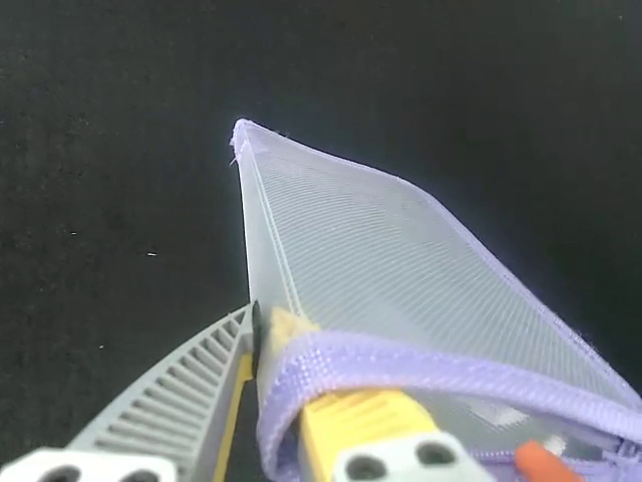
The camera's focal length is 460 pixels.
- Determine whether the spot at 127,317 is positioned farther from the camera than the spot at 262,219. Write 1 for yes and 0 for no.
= 1
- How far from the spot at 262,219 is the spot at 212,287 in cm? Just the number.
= 10.7
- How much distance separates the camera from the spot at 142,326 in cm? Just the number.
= 27.2
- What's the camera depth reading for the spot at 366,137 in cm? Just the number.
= 29.9
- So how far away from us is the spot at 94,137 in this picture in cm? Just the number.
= 27.5
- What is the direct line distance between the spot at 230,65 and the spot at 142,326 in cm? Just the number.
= 17.0
